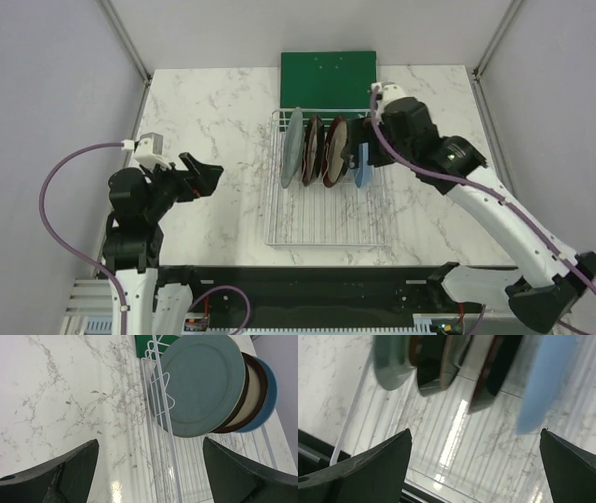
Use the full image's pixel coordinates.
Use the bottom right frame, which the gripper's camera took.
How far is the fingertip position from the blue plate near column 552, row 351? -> 0.107m
